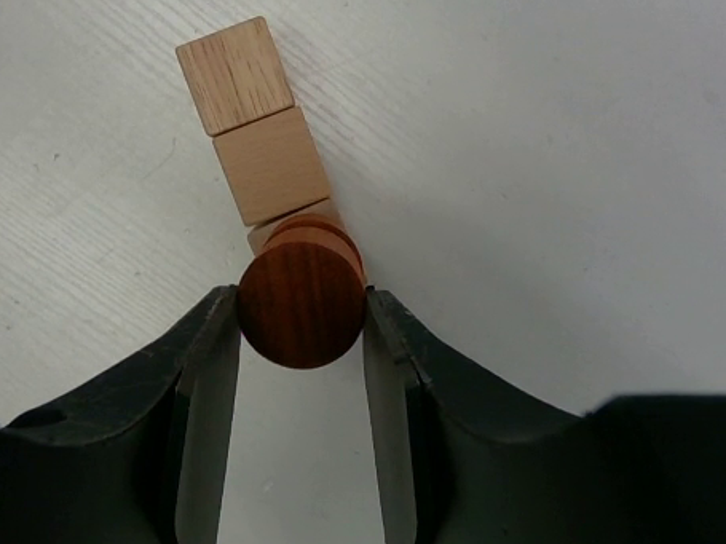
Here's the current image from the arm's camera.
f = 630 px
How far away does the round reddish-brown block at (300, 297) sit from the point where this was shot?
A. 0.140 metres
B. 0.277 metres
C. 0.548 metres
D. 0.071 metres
A.
